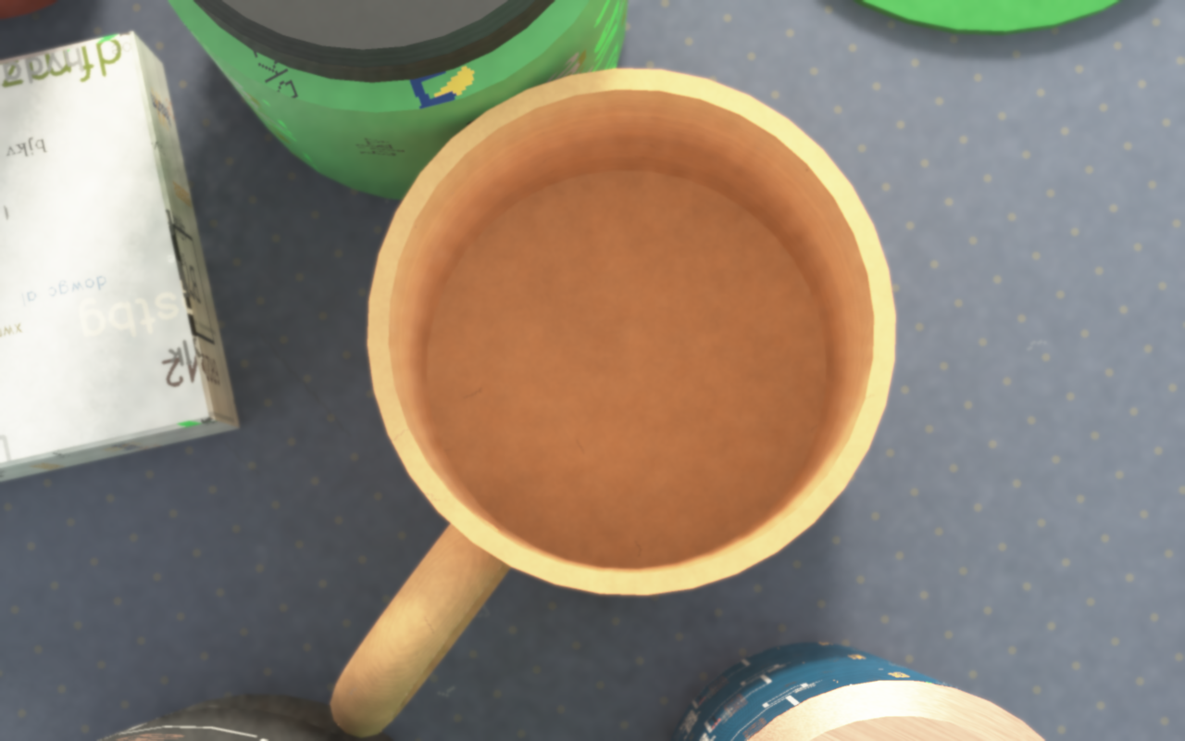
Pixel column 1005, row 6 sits 44.4 cm from the camera.
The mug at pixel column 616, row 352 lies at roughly 44.0 cm from the camera.
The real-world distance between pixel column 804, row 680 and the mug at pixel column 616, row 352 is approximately 11.2 cm.
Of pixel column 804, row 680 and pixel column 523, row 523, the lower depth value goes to pixel column 804, row 680.
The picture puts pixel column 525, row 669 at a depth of 44.0 cm.
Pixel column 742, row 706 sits 35.4 cm from the camera.
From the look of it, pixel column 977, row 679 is 43.9 cm from the camera.
